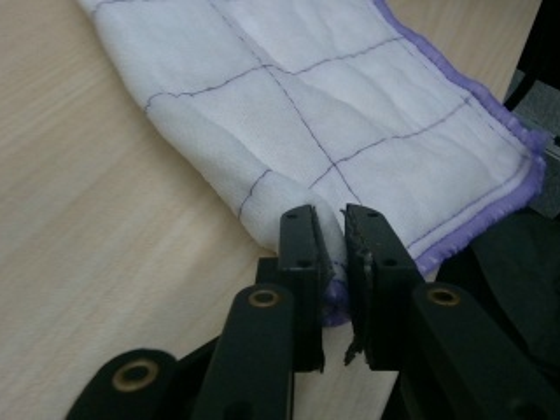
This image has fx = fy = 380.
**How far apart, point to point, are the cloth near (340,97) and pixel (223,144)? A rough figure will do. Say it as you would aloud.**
Seventy-two millimetres

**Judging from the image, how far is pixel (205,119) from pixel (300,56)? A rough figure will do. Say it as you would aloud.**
Seventy-two millimetres

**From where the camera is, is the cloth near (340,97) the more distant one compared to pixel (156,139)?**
Yes

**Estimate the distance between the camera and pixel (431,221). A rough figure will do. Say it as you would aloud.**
One hundred twenty-seven millimetres

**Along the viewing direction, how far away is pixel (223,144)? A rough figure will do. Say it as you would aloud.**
One hundred six millimetres

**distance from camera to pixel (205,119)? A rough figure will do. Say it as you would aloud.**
One hundred thirteen millimetres

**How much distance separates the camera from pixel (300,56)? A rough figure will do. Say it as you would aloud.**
One hundred sixty-four millimetres

